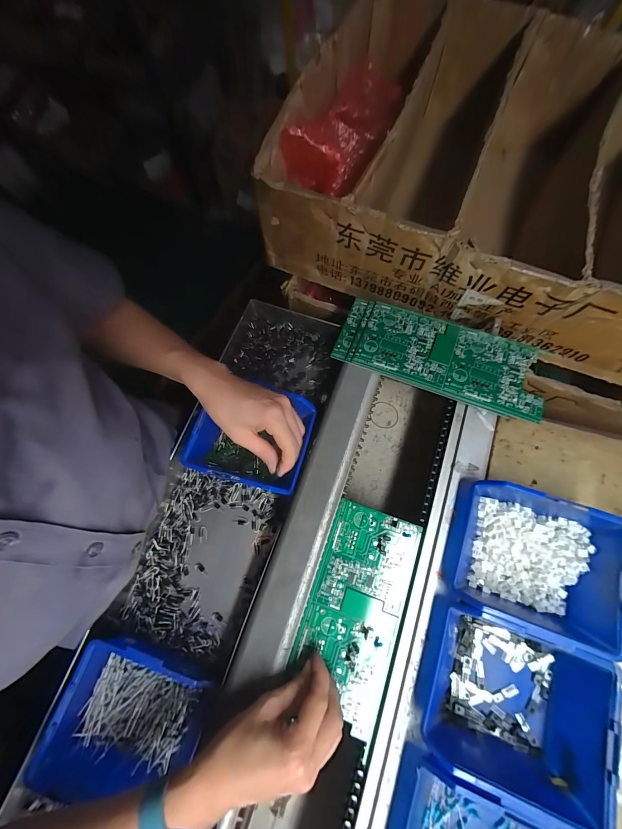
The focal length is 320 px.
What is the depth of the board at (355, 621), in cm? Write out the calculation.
Edge pixels: (408, 522), (354, 736)
Physical span ~ 22.9 cm
Span in the image = sqrt((408 - 354)**2 + (736 - 522)**2) = 221 px
Depth = focal length * physical span / span in the image = 320 * 22.9 / 221 = 33.2 cm
